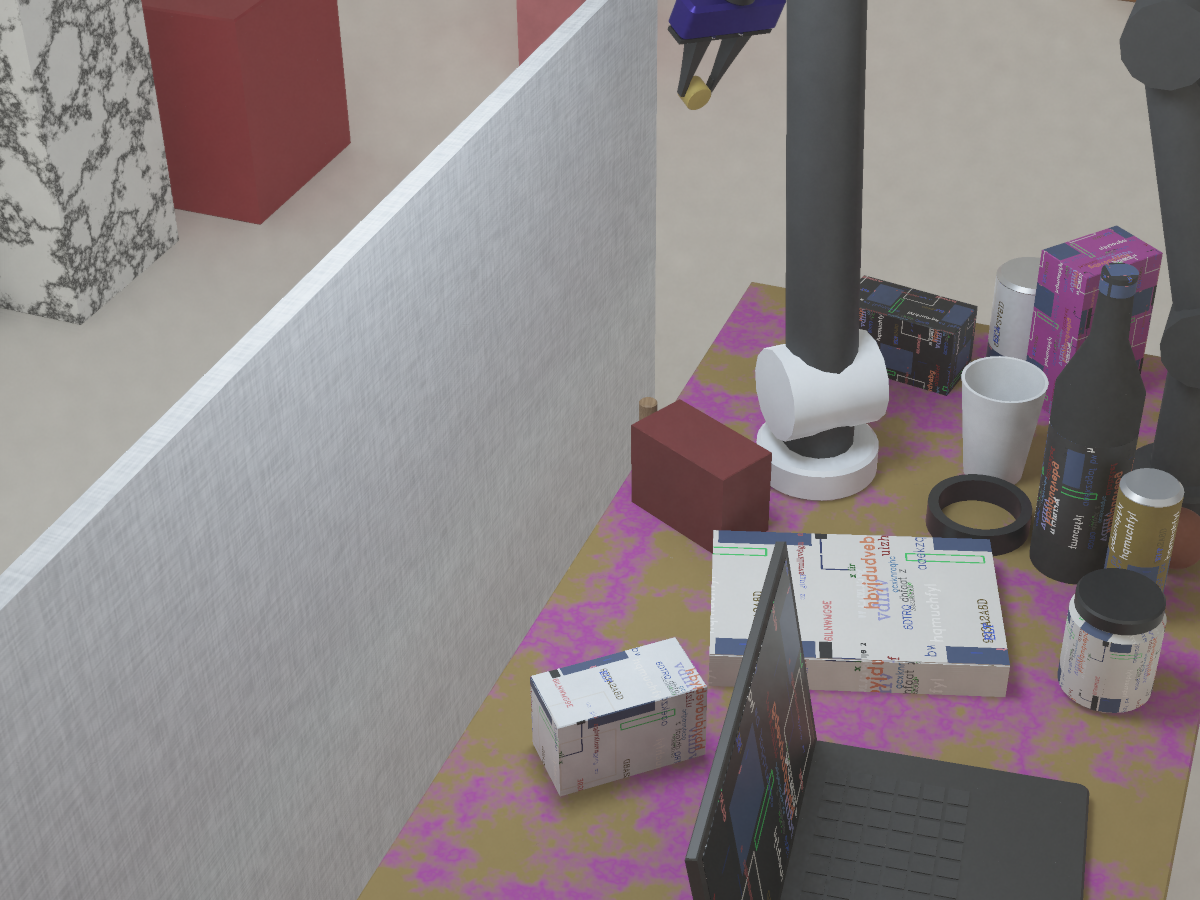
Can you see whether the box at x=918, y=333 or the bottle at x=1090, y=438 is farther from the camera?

box

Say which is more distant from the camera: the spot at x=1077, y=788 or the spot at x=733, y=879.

spot at x=1077, y=788

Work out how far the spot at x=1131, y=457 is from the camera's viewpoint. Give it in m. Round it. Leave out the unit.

1.6

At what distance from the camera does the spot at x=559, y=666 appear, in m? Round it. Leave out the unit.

1.6

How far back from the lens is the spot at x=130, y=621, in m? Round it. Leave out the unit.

1.3

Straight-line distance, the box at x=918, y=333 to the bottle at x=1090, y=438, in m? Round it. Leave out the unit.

0.3

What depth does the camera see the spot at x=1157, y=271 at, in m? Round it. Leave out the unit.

1.9

